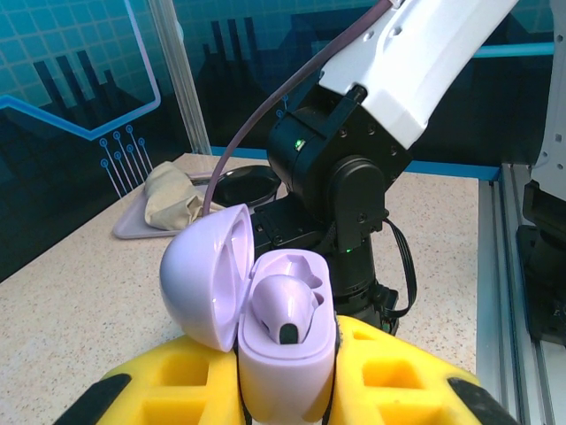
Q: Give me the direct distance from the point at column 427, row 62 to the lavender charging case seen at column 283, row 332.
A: About 18.0 centimeters.
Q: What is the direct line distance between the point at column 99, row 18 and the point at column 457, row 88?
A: About 70.5 centimeters.
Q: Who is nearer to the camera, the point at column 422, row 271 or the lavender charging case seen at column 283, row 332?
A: The lavender charging case seen at column 283, row 332.
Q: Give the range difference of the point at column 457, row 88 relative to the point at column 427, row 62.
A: About 44.7 centimeters.
